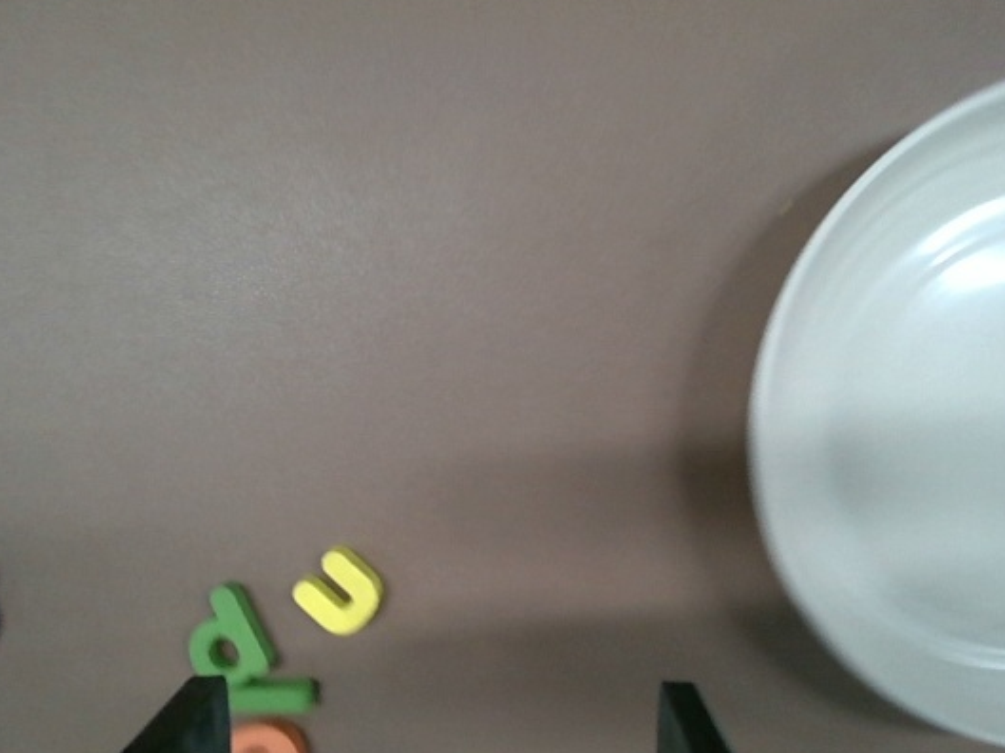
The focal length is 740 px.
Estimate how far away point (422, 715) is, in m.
0.251
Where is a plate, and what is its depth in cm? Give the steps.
Location: (926, 388)
Opposite edges: (925, 126), (925, 715)
Span in the image = 715 − 126 = 589 px
Real span ≈ 17.2 cm
Distance from the camera = focal length × real span / span in the image = 740 × 17.2 / 589 = 21.6 cm
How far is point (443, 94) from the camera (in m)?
0.231
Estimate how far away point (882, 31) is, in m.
0.223
